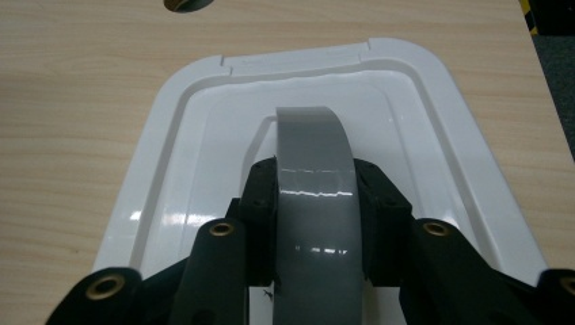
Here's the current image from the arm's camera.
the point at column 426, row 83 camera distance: 6.7 in.
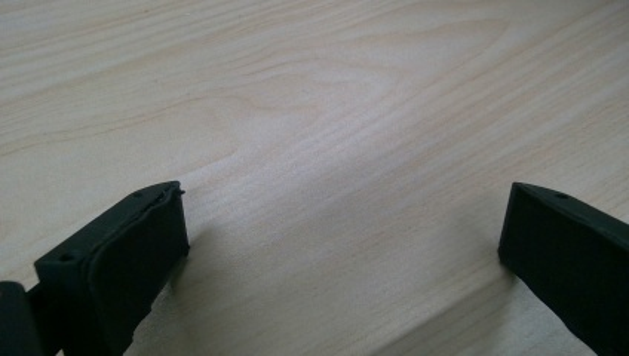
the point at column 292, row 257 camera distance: 3.8 in.
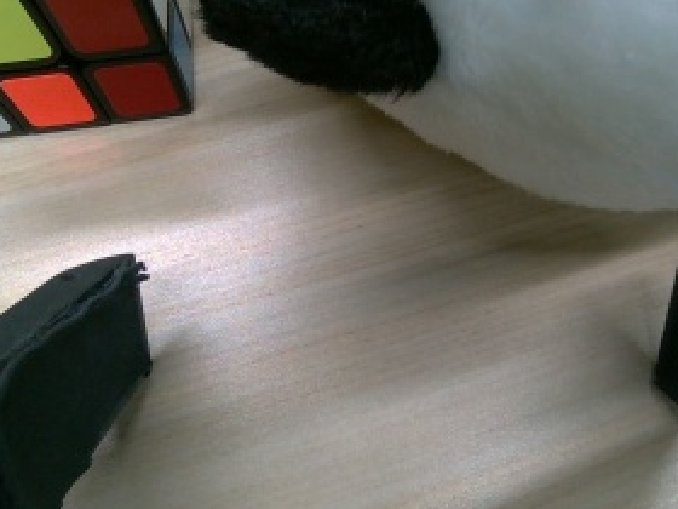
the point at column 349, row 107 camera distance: 4.9 in.
